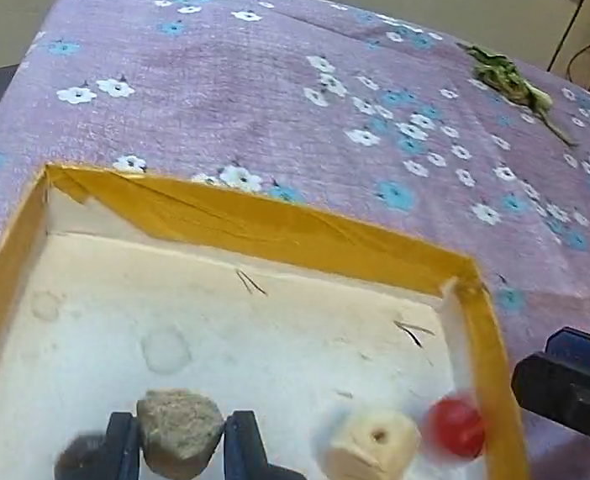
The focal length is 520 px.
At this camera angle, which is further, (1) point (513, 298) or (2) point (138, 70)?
(2) point (138, 70)

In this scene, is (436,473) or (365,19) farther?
(365,19)

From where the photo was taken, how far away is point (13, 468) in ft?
0.51

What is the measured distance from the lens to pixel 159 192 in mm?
228

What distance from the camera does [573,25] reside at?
1.32 metres

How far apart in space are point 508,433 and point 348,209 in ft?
0.55

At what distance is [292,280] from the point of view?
264 mm

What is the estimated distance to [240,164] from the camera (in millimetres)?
325

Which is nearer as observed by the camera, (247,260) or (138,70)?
(247,260)

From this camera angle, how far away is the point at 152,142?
316 millimetres

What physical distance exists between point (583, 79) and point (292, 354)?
1.65 m

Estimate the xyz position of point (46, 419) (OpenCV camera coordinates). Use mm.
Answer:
(-94, 69, 173)

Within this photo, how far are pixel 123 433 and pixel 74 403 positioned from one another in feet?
0.32

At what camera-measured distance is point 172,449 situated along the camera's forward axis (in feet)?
0.36

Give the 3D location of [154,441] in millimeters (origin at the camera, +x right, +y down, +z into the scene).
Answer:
(-31, 47, 109)

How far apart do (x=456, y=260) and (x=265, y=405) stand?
127mm

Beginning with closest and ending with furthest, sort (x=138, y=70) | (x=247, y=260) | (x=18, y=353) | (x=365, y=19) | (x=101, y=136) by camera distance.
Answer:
(x=18, y=353) → (x=247, y=260) → (x=101, y=136) → (x=138, y=70) → (x=365, y=19)

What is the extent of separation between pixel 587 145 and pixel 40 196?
60.7 centimetres

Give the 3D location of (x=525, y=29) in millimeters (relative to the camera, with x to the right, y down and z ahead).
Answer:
(696, -611, 1312)

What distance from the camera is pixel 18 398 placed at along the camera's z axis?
0.569 feet

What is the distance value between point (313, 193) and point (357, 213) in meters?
0.03

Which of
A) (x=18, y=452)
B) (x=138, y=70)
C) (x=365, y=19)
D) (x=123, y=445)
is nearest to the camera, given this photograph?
(x=123, y=445)

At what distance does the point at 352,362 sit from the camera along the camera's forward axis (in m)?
0.24
